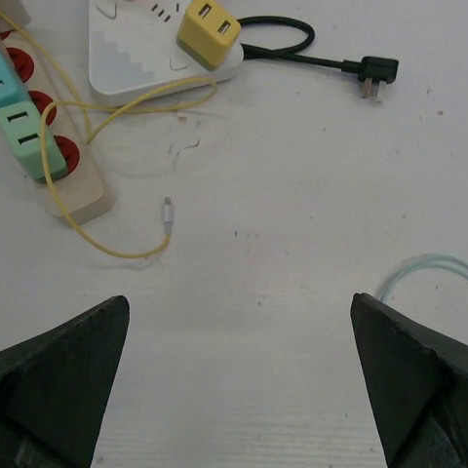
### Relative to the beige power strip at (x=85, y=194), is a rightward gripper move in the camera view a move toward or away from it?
away from

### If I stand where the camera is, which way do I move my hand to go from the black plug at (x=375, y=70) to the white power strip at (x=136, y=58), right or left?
left

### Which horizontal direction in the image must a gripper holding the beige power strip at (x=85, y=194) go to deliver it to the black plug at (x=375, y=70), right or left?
right

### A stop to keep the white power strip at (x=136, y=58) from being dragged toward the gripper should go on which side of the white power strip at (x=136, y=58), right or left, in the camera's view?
right

